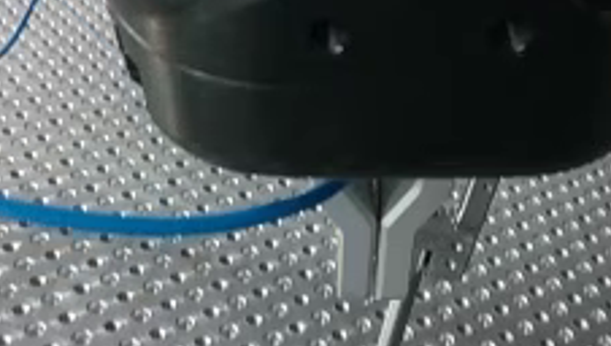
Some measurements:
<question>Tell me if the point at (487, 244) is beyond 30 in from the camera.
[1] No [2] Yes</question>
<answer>[1] No</answer>
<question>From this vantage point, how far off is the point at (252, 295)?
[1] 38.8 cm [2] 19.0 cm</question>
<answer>[1] 38.8 cm</answer>
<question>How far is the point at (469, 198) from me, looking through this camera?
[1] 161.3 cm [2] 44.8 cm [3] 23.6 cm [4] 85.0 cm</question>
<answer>[3] 23.6 cm</answer>
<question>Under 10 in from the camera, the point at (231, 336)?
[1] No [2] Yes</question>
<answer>[1] No</answer>
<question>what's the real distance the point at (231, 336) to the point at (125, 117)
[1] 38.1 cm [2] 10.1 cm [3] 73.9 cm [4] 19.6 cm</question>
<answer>[4] 19.6 cm</answer>
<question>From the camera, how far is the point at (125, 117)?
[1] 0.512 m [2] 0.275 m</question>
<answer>[1] 0.512 m</answer>
